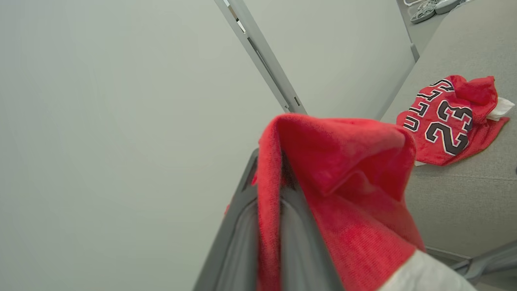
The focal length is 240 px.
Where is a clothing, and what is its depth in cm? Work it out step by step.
Pixel: (454, 129)
Endpoints: (437, 81), (476, 153)
Size in the image = sqrt((476 - 437)**2 + (153 - 81)**2) = 82 px
Actual size ~ 15.0 cm
Depth = focal length * actual size / size in the image = 240 * 15.0 / 82 = 43.9 cm
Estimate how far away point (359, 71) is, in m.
1.021
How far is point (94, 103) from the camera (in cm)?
47.3
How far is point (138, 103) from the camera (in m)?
0.525
